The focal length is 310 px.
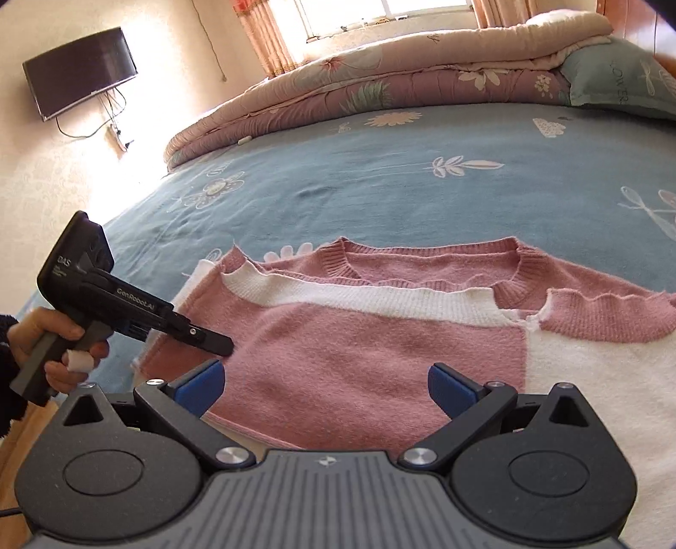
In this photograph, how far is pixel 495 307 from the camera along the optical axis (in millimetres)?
211

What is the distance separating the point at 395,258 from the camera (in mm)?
307

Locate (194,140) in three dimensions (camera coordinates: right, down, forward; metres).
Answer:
(-0.619, -0.596, 1.210)

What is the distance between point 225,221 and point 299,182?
14.6 cm

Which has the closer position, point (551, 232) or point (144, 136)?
point (551, 232)

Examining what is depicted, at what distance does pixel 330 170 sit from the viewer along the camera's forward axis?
554 millimetres

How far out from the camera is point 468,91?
707mm

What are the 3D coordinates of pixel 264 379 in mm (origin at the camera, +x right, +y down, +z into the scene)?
(-54, 76, 220)

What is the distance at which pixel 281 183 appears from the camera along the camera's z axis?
22.41 inches

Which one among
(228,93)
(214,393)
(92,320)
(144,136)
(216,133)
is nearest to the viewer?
(214,393)

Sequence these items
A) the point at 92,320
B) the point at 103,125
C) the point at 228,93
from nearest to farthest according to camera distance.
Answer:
the point at 92,320 → the point at 103,125 → the point at 228,93

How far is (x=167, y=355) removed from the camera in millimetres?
249

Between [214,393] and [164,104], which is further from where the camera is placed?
[164,104]

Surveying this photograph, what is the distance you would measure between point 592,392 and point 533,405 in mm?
119

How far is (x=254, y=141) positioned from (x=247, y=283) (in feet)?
2.78

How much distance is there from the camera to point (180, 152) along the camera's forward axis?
1.25 meters

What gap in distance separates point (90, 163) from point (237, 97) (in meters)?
1.08

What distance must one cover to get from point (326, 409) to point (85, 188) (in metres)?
1.92

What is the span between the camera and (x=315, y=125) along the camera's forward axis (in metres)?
0.91

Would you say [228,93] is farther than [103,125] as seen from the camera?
Yes

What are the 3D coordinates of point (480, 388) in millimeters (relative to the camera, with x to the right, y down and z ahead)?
(47, 37, 93)

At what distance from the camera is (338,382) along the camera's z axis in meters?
0.20

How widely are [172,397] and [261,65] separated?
9.412 ft
